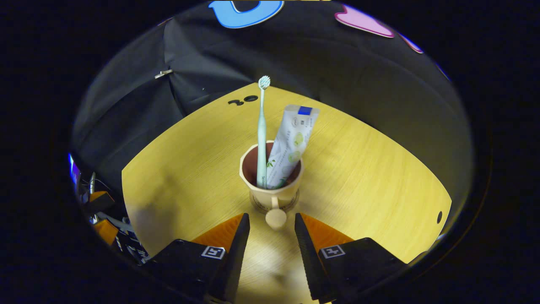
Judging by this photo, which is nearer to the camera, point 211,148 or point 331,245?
point 331,245

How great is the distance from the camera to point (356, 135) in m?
0.307

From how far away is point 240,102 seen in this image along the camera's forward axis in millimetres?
481

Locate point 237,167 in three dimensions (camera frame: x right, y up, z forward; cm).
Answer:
(-7.2, -3.0, 29.2)

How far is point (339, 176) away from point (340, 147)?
0.085 m

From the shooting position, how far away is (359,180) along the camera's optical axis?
232mm

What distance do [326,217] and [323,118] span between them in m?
0.297

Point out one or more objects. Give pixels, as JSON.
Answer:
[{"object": "beige cup", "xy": [274, 196]}]

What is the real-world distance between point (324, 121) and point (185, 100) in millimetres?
880

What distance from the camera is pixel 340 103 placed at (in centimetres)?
35.7

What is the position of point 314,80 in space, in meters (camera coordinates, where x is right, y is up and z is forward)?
(0.137, 0.265, 0.346)

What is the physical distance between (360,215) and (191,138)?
50.2 cm

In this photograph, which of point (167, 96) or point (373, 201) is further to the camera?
point (167, 96)

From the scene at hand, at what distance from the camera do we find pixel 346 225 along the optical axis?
18.4 centimetres

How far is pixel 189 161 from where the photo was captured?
319 millimetres

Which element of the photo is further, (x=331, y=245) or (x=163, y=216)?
(x=163, y=216)

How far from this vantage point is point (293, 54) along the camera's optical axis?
0.293 meters

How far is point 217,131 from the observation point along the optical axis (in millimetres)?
384
